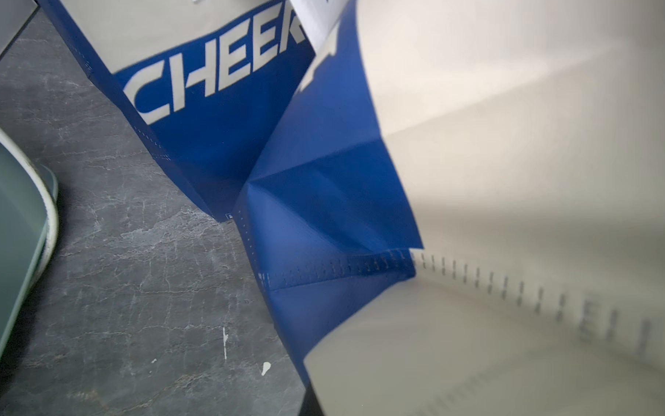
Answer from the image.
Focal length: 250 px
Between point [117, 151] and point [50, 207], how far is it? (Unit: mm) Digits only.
96
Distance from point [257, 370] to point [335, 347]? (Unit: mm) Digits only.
184
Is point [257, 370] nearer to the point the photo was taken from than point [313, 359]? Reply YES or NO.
NO.
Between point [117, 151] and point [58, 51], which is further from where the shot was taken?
point [58, 51]
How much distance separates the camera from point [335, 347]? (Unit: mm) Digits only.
83
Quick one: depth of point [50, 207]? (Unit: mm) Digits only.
225
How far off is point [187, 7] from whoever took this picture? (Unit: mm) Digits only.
114
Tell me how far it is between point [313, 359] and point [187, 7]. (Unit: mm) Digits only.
149
